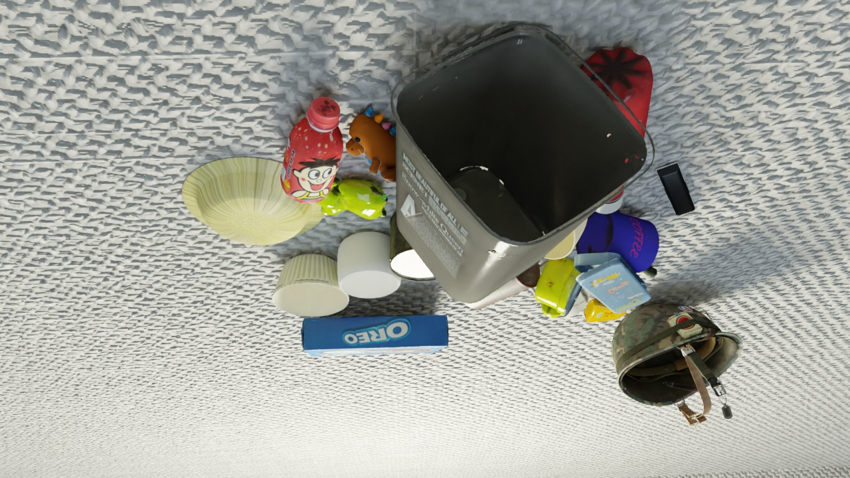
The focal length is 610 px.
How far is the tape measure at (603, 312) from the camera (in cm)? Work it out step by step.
Opposite edges: (588, 301), (621, 317)
Real size: about 5.8 cm
Apparent size = sqrt((621 - 588)^2 + (317 - 301)^2) = 37 px
Depth = focal length * real size / apparent size = 610 * 5.8 / 37 = 95.6 cm
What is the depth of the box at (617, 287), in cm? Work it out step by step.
Opposite edges: (578, 254), (629, 310)
Real size: about 10.8 cm
Apparent size = sqrt((629 - 578)^2 + (310 - 254)^2) = 76 px
Depth = focal length * real size / apparent size = 610 * 10.8 / 76 = 86.7 cm
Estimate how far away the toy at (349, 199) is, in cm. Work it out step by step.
Opposite edges: (318, 203), (384, 209)
Real size: about 8.6 cm
Apparent size = sqrt((384 - 318)^2 + (209 - 203)^2) = 66 px
Depth = focal length * real size / apparent size = 610 * 8.6 / 66 = 79.5 cm
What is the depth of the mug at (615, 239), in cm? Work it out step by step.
Opposite edges: (584, 228), (657, 251)
Real size: about 11.1 cm
Apparent size = sqrt((657 - 584)^2 + (251 - 228)^2) = 77 px
Depth = focal length * real size / apparent size = 610 * 11.1 / 77 = 87.9 cm
